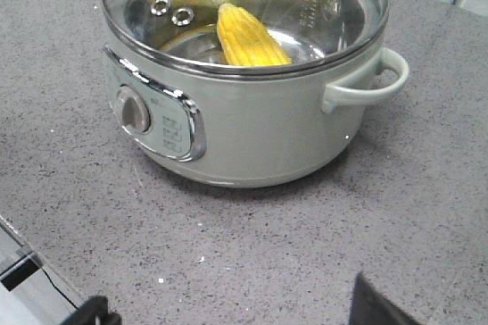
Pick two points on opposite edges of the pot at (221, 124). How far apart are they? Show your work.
Real span ≈ 23.5 cm
Edge pixels: (108, 93), (395, 93)
Apparent span = 395 - 108 = 287 px
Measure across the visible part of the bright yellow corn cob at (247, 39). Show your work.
Real span ≈ 4.7 cm
Edge pixels: (225, 58), (264, 26)
Apparent span = √((264 - 225)² + (58 - 26)²) = 50 px
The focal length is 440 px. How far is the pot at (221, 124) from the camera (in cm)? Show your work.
Depth = focal length · real span / apparent span = 440 · 23.5 / 287 = 36.0 cm
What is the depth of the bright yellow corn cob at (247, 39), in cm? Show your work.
Depth = focal length · real span / apparent span = 440 · 4.7 / 50 = 41.4 cm
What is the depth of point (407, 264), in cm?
36.8
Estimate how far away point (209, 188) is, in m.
0.42
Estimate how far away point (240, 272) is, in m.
0.36
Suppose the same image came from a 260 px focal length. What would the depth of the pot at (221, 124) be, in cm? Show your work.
Depth = focal length · real span / apparent span = 260 · 23.5 / 287 = 21.3 cm
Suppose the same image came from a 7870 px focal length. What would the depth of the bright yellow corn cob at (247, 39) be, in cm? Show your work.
Depth = focal length · real span / apparent span = 7870 · 4.7 / 50 = 739.8 cm
